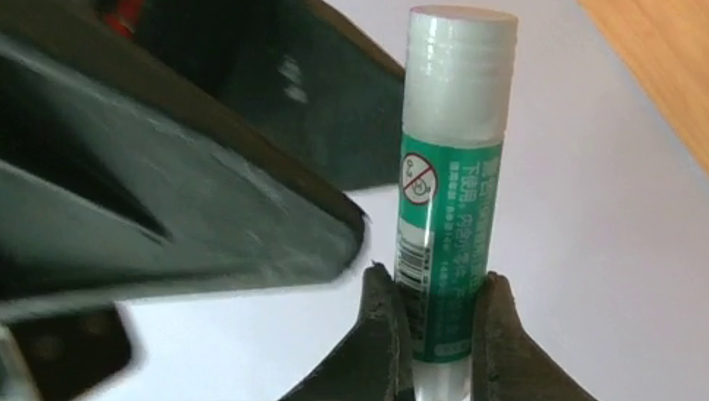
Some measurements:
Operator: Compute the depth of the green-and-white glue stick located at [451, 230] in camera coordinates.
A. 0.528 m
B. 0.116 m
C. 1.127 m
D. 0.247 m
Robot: B
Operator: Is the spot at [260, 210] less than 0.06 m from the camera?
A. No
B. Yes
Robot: A
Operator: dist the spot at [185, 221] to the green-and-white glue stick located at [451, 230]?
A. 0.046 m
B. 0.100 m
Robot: A
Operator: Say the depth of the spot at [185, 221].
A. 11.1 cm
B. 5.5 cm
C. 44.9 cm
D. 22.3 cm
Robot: A
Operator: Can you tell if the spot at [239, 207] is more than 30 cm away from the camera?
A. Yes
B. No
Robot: B
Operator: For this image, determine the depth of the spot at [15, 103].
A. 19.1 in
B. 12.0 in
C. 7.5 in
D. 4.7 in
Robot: D
